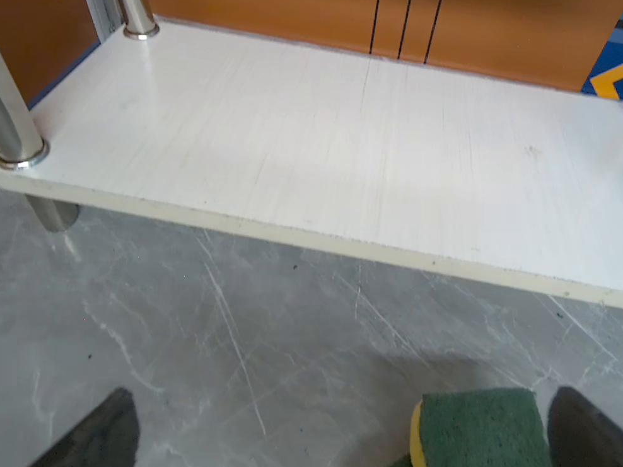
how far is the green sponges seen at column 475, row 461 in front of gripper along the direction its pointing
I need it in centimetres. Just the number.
6.0
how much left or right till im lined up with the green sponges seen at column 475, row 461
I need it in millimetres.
right 64
